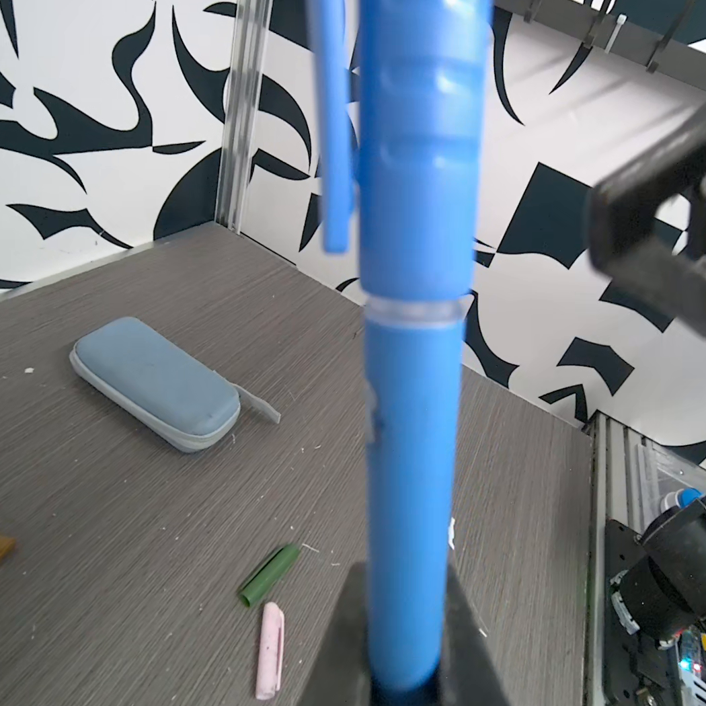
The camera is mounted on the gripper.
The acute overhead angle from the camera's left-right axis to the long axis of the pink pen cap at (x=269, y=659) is 81 degrees.
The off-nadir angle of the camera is 53 degrees.
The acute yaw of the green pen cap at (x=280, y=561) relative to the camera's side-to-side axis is 51 degrees.
